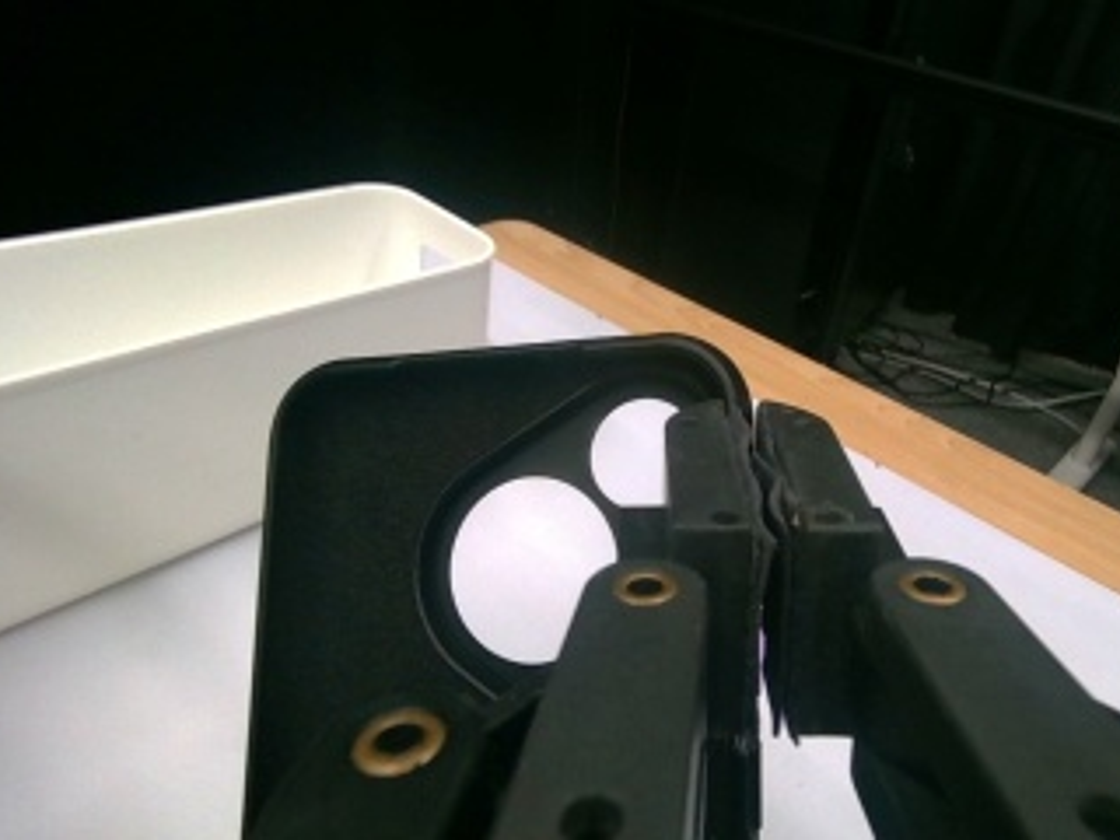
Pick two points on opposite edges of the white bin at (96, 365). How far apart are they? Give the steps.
True size ≈ 13.1 cm
Edge pixels: (175, 213), (227, 535)
Size in the image = √((227 - 175)² + (535 - 213)²) = 326 px
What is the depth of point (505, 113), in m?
1.302
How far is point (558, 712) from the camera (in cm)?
5.5
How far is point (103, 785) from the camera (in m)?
0.217
